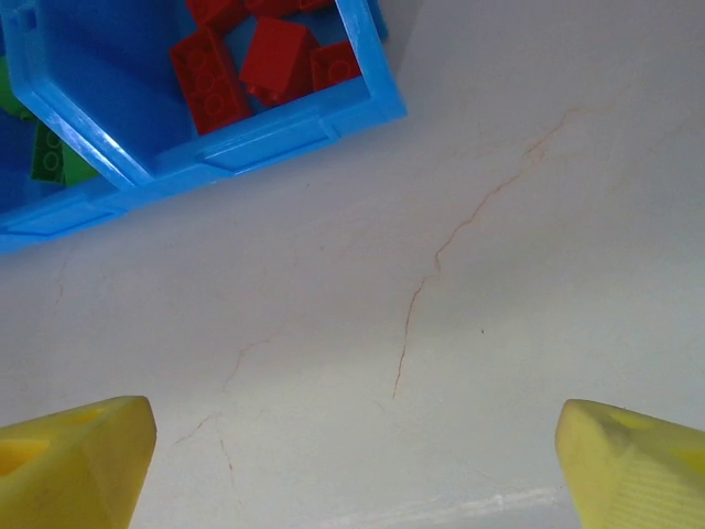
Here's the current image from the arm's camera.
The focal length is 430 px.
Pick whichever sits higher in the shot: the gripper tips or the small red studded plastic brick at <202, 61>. The small red studded plastic brick at <202, 61>
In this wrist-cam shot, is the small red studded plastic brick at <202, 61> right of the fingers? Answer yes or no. No
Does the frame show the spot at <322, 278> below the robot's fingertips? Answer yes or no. No
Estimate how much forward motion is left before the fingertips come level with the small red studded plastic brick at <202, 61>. 22.9cm
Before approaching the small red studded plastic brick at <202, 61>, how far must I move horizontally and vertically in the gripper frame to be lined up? Left by 9.7cm and up by 6.5cm
